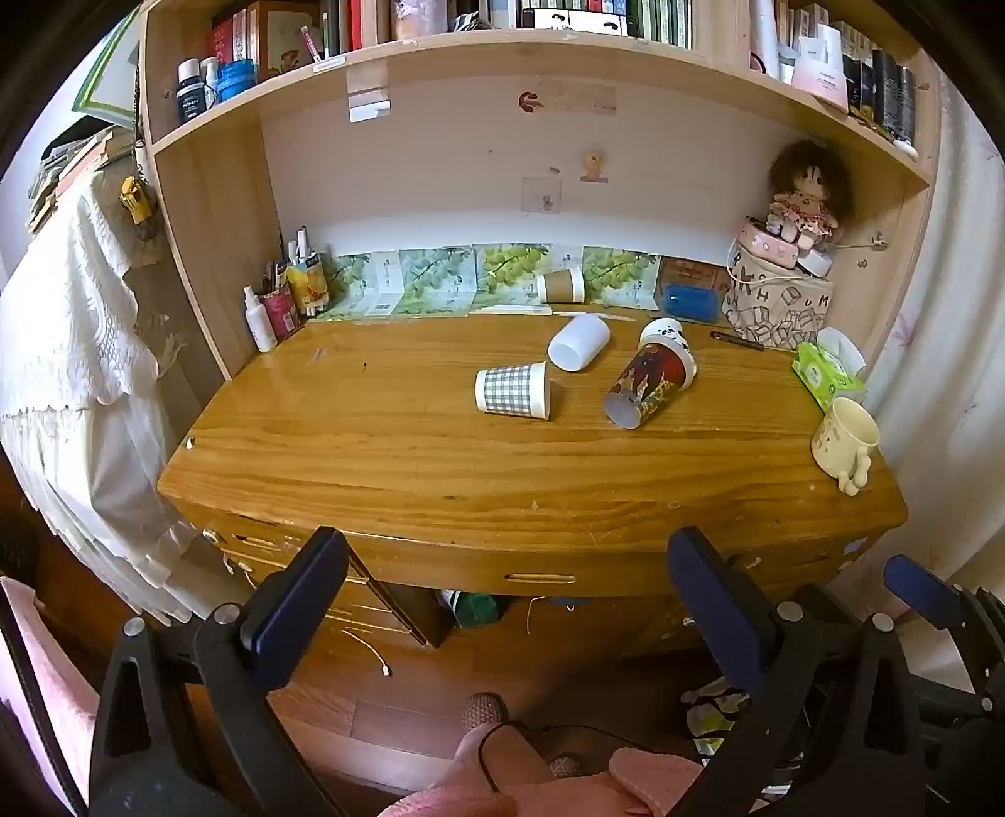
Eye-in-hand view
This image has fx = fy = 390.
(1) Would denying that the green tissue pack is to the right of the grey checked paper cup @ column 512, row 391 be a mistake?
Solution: Yes.
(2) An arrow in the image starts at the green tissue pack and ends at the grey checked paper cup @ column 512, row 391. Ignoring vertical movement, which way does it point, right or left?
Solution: Left.
